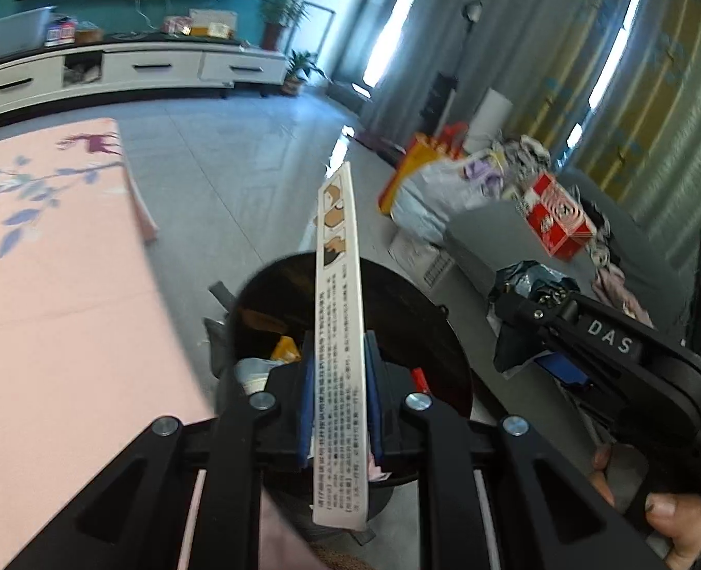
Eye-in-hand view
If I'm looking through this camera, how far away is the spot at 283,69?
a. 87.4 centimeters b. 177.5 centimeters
b.
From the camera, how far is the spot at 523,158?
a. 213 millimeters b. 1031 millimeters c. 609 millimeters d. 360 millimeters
b.
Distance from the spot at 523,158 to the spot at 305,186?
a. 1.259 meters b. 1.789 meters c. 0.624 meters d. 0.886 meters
d.
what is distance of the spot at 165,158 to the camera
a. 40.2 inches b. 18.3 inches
a.
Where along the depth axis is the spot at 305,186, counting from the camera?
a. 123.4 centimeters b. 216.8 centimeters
a.
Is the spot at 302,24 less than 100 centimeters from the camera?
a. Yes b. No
b.
